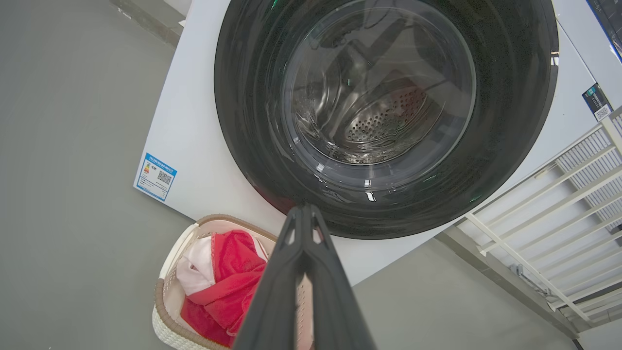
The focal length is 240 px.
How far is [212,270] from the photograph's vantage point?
1.336 feet

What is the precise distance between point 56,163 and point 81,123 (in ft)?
0.44

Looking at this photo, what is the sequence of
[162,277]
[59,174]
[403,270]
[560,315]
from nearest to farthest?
[162,277], [59,174], [403,270], [560,315]

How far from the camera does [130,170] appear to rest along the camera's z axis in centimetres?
52.8

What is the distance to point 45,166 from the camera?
0.42 meters

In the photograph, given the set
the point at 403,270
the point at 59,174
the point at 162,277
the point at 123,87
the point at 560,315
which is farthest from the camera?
the point at 560,315

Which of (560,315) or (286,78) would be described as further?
(560,315)

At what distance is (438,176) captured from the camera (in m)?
0.38

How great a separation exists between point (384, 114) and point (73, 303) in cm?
55.7

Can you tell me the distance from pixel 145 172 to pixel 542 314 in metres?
2.17

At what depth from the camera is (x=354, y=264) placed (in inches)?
21.42

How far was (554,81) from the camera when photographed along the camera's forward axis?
28.1 cm

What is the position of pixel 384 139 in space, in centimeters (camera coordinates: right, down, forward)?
(13.1, -5.0, 41.5)

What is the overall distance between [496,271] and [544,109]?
139.5 cm

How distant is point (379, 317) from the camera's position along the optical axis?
68.3 centimetres

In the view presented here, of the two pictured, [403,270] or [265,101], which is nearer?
[265,101]

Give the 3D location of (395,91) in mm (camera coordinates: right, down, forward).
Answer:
(133, -120, 365)

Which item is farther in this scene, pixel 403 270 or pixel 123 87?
pixel 403 270

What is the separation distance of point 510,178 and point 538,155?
0.05 metres

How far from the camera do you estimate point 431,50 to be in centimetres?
31.7

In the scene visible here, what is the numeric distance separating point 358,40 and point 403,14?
0.06m

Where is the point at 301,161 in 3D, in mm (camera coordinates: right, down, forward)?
(-15, -12, 416)

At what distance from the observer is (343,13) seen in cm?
30.6
